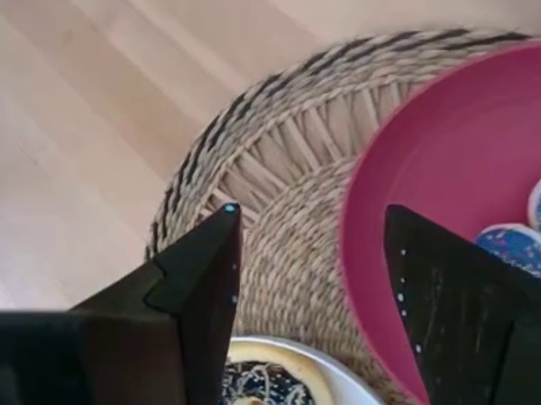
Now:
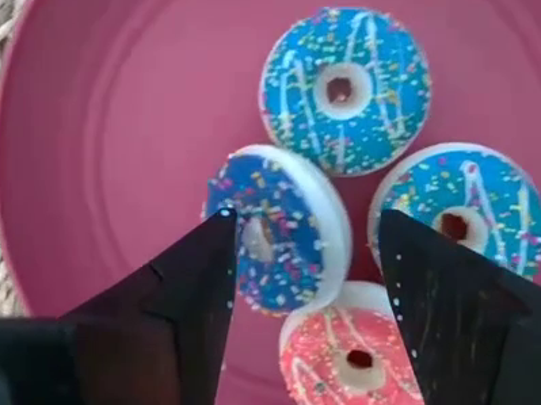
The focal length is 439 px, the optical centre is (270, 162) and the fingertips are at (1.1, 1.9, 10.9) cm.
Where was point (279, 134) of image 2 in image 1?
out of view
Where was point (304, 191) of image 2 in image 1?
out of view
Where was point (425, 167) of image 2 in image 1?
out of view
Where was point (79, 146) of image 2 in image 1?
[395, 179]
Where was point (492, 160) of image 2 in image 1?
out of view
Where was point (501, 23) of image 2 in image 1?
out of view
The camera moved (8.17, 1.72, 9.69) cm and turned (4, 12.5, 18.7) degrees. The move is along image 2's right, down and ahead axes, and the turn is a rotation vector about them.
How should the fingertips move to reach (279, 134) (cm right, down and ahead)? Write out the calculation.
In image 1: out of view, so can't triangulate
Depth by eye: about 12.4 cm
Right of the camera = (x - centre x) * depth / focal length = (279 - 270) * 12.4 / 439 = 0.3 cm
Down from the camera = (y - centre y) * depth / focal length = (134 - 162) * 12.4 / 439 = -0.8 cm
From the fingertips = (right, down, depth) - fingertips = (0.3, -0.8, 12.4) - (1.1, 1.9, 10.9) = (-0.8, -2.7, 1.5) cm
Between the fingers? no
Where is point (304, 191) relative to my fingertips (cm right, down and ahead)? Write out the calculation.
In image 1: out of view, so can't triangulate
Depth by eye: about 10.8 cm
Right of the camera = (x - centre x) * depth / focal length = (304 - 270) * 10.8 / 439 = 0.8 cm
Down from the camera = (y - centre y) * depth / focal length = (191 - 162) * 10.8 / 439 = 0.7 cm
From the fingertips = (right, down, depth) - fingertips = (0.8, 0.7, 10.8) - (1.1, 1.9, 10.9) = (-0.3, -1.2, -0.1) cm
Between the fingers? maybe
